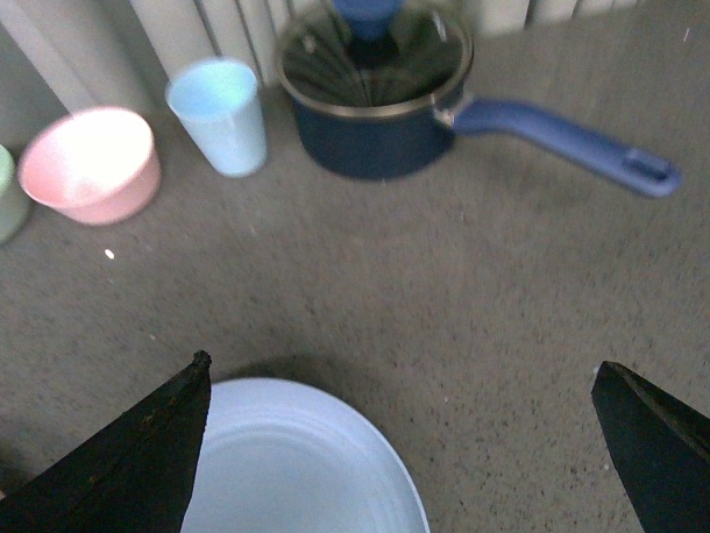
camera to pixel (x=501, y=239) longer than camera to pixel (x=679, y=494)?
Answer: Yes.
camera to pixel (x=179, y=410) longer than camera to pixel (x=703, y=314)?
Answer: No.
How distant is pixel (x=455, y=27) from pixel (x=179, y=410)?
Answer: About 41.7 cm apart.
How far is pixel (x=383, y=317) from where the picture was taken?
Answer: 36.5 cm or so.
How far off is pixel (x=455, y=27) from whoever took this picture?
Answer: 40.6 cm, roughly.
